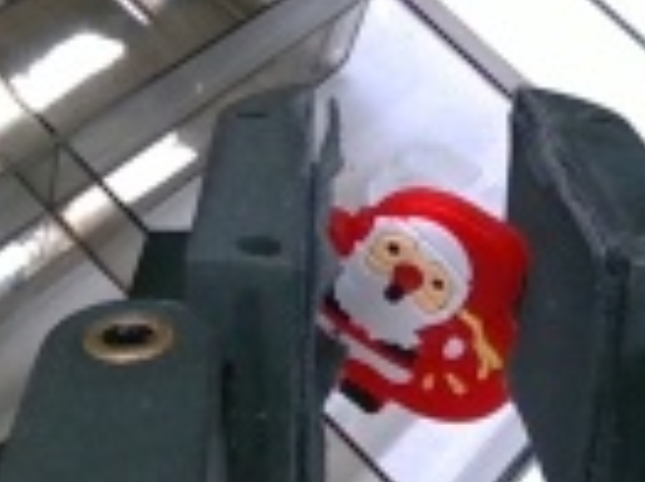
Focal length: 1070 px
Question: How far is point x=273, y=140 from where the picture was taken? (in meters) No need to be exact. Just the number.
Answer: 0.10

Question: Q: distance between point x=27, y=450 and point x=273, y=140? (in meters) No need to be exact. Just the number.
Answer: 0.04

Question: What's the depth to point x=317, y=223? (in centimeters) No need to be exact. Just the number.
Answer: 9

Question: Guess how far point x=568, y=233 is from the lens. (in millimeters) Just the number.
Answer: 88

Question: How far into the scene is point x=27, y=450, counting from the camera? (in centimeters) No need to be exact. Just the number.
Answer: 6

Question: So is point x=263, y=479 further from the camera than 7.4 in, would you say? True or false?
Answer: false

